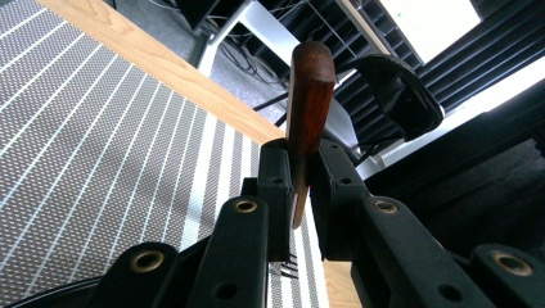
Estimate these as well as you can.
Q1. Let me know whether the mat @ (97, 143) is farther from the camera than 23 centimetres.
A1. no

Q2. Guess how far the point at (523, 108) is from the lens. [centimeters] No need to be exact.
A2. 126

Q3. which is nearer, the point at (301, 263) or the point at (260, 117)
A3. point at (301, 263)

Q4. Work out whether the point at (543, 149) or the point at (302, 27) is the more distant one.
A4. point at (302, 27)

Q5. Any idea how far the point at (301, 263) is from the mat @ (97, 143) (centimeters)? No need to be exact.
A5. 19

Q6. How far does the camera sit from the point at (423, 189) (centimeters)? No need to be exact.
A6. 148

